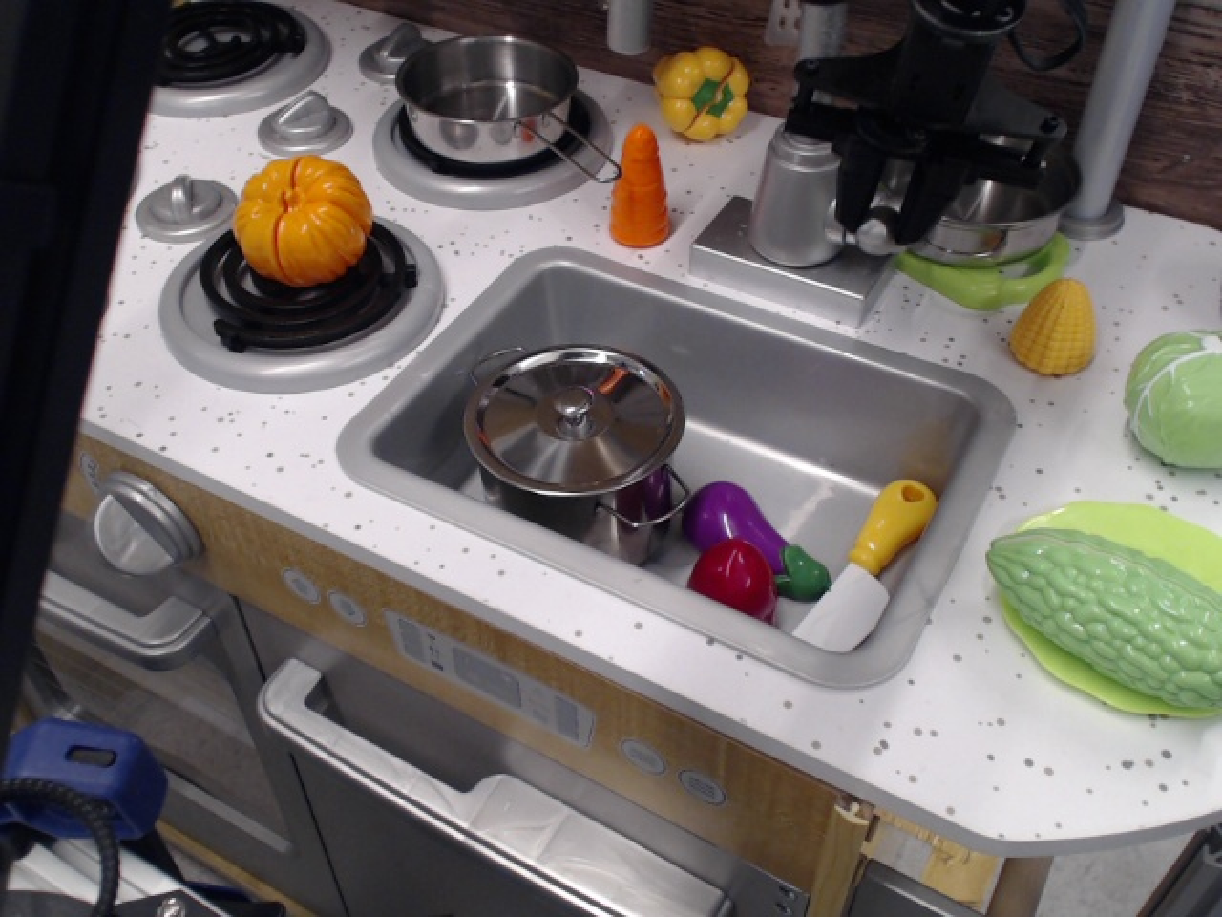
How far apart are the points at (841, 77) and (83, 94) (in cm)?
35.1
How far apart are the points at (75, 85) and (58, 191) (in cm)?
1.4
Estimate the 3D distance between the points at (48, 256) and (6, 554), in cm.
4.6
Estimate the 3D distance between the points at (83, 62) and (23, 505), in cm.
6.4
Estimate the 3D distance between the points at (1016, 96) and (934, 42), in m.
0.053
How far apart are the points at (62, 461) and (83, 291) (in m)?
0.027
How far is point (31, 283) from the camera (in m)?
0.153
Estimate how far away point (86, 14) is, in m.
0.142
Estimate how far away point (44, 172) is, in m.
0.147
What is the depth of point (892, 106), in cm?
43.7
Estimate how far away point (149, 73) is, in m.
0.152
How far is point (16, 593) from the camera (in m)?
0.174
